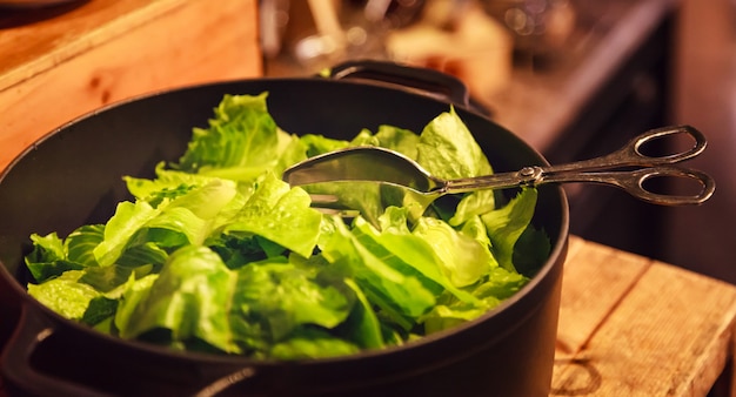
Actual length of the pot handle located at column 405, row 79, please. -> About 3.8 in.
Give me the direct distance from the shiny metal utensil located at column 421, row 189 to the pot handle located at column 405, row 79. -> About 5.2 in.
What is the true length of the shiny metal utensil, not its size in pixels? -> About 9.6 in.
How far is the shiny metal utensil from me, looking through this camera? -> About 29.0 in.
